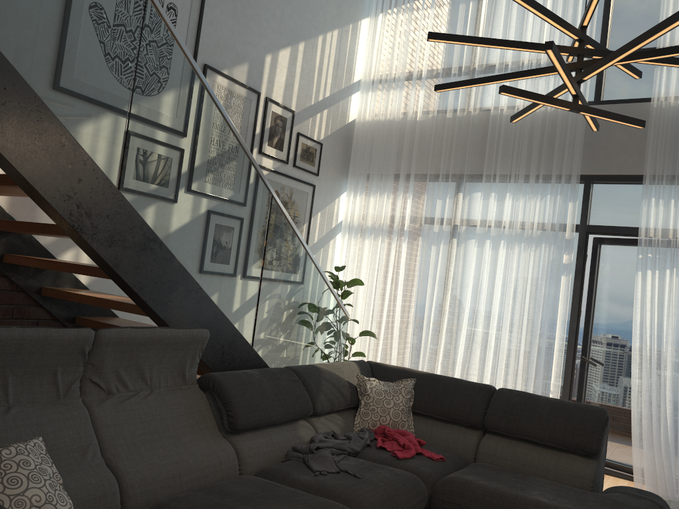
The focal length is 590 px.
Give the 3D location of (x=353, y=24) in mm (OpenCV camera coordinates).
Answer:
(150, -2418, 6188)

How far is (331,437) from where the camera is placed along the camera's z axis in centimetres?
329

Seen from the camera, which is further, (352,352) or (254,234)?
(352,352)

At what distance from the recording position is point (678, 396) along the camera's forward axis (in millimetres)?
4322

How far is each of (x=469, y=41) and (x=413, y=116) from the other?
3.82 m

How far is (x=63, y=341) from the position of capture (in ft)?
7.30

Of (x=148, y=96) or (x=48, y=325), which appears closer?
(x=148, y=96)

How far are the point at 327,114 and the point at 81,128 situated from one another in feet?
12.2

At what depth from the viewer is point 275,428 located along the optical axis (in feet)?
9.99

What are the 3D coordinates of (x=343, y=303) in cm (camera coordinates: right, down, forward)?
(4, 50, 606)

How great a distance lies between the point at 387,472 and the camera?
2.81 m

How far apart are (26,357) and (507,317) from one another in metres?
4.02

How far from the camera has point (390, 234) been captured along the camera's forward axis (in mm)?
5970

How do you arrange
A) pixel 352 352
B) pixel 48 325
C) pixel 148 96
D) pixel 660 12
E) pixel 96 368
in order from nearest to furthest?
pixel 96 368
pixel 148 96
pixel 48 325
pixel 660 12
pixel 352 352

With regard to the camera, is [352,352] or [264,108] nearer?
[264,108]

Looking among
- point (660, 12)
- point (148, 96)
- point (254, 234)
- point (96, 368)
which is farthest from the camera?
point (660, 12)

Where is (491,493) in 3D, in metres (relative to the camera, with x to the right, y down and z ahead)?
(0.71, 1.12, 2.76)

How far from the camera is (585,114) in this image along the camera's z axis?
6.85 ft

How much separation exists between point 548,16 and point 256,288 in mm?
2149

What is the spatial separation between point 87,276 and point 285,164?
2.19 m

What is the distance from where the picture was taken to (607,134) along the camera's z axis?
504 cm

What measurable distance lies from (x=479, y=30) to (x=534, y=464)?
13.7 ft

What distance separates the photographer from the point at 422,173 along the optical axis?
18.8 ft
